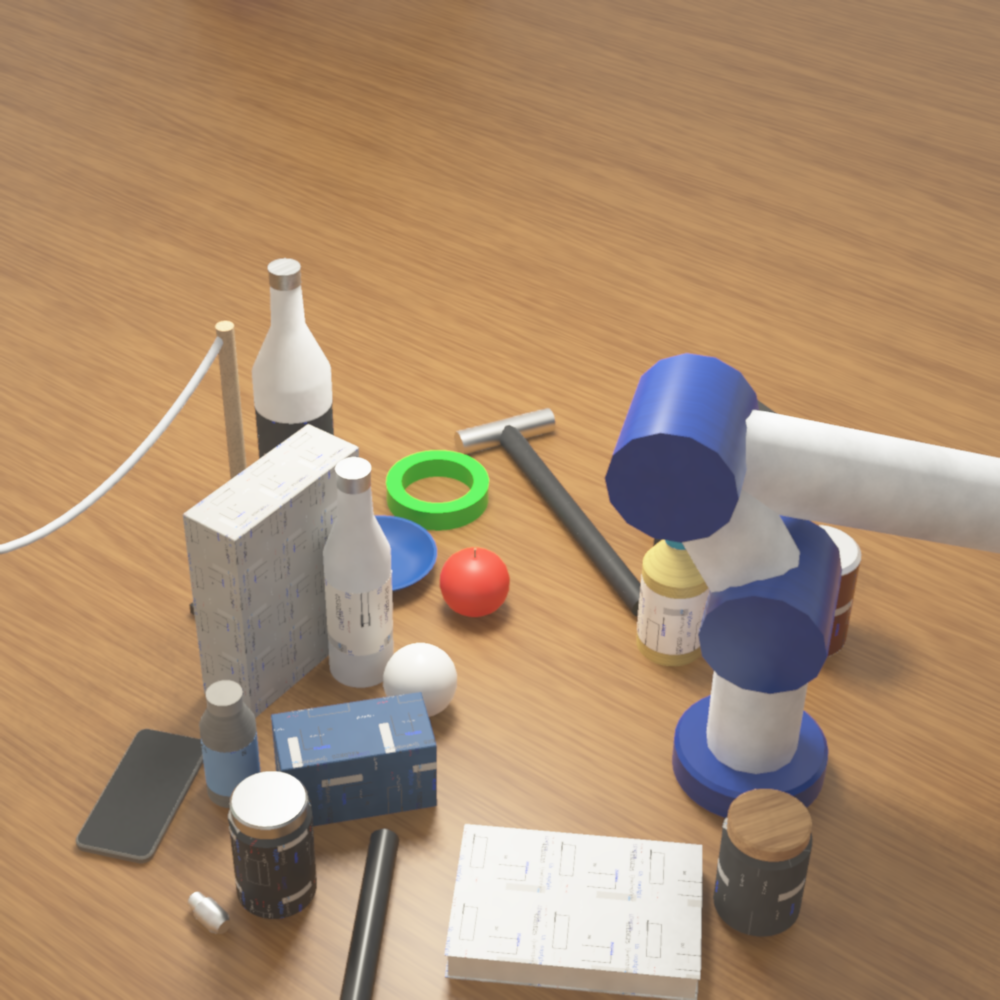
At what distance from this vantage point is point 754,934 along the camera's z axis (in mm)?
1412

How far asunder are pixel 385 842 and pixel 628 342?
0.837 metres

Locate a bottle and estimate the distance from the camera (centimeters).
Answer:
(227, 741), 147.0 centimeters

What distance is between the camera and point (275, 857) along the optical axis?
1.375 metres

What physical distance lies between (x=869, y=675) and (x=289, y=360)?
24.45 inches

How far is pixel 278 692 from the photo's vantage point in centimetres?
162.0

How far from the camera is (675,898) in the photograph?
1.414 m

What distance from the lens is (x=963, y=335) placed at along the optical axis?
213.1cm

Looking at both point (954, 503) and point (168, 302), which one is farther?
point (168, 302)

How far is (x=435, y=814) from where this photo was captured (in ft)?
4.978

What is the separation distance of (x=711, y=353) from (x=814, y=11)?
3.467ft

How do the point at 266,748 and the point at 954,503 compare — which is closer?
the point at 954,503

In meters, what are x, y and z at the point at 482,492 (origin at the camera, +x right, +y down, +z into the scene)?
(-0.018, -0.008, 1.834)

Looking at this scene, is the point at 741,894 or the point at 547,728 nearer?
the point at 741,894

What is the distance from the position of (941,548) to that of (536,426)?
44.9 cm

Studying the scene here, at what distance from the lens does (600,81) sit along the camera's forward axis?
2.677m

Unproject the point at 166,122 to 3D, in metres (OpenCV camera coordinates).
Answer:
(-0.479, -0.542, 2.546)

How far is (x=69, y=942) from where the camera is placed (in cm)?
140.5
